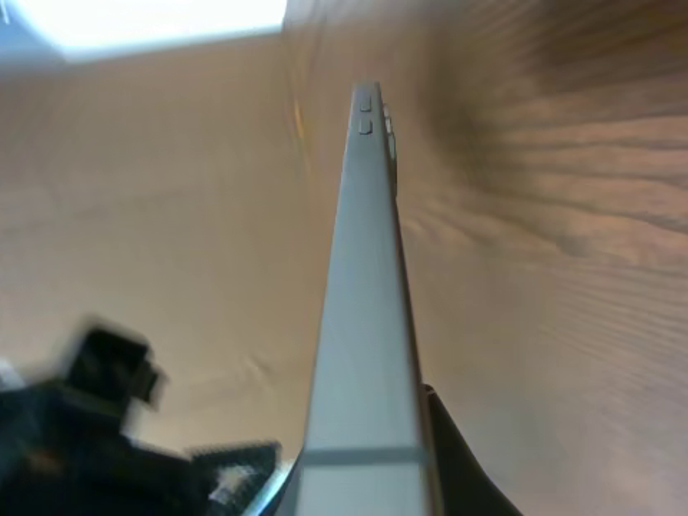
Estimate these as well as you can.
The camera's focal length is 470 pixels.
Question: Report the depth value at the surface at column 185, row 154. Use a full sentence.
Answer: The camera depth at the surface at column 185, row 154 is 783 mm.

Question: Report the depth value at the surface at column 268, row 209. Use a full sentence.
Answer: The camera depth at the surface at column 268, row 209 is 820 mm.

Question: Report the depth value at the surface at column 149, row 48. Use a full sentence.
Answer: The camera depth at the surface at column 149, row 48 is 754 mm.

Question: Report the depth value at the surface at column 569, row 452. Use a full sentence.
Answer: The camera depth at the surface at column 569, row 452 is 241 mm.

